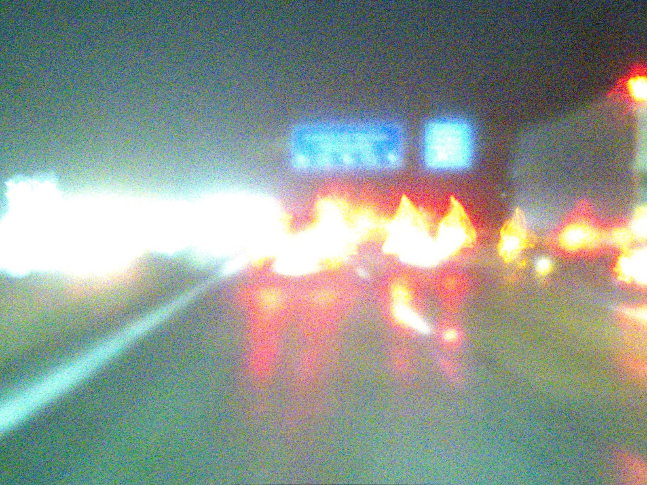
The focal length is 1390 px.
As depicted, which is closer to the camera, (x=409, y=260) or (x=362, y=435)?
(x=362, y=435)

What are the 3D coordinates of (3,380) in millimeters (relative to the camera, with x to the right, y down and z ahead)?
(-3093, 1328, 13400)

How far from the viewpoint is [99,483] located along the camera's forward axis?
812 centimetres

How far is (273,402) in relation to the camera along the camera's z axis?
11567mm

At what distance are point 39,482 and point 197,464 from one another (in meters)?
1.01

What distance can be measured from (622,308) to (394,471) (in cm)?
1721

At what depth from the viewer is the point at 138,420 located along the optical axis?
34.6 ft

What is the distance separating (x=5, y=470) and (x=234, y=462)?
140cm

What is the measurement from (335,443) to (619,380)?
4599 mm

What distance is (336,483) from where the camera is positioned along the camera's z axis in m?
8.15

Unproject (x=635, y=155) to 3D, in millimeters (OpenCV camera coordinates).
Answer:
(5685, -1568, 25187)

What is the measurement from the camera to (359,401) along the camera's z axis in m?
11.6

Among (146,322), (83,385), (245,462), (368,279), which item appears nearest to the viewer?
(245,462)

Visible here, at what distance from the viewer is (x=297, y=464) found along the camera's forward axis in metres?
8.63

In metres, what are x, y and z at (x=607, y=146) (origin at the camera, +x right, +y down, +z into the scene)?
(5.16, -1.73, 25.11)

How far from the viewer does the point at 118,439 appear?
31.2 ft

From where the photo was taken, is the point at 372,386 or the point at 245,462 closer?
the point at 245,462

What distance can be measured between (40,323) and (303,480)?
9.14 meters

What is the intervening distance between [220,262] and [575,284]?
10.7m

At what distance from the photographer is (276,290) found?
29774mm

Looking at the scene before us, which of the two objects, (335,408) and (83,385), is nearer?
(335,408)

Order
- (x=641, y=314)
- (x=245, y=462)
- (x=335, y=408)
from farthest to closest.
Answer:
(x=641, y=314)
(x=335, y=408)
(x=245, y=462)

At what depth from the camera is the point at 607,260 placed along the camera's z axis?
25.2m
